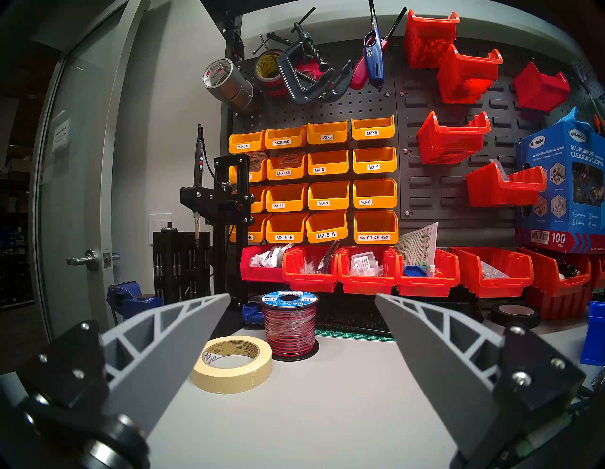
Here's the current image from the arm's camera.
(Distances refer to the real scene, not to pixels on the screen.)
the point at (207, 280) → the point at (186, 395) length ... 316 mm
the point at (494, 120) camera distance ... 475 mm
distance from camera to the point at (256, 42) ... 747 mm
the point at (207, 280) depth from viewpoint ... 538 mm
